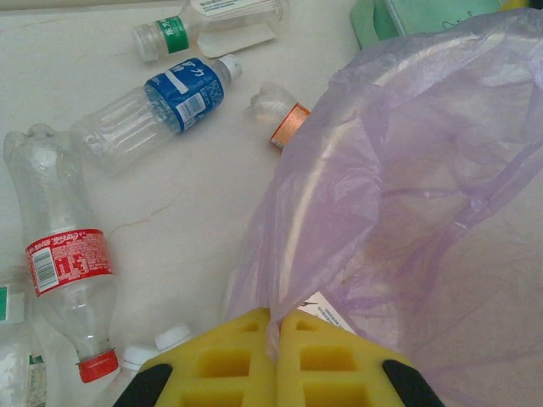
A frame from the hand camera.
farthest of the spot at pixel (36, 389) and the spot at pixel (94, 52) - The spot at pixel (94, 52).
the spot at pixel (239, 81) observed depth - 0.46 m.
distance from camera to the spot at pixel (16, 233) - 0.33 m.
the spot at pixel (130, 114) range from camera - 0.38 m.
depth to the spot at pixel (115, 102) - 0.39 m.
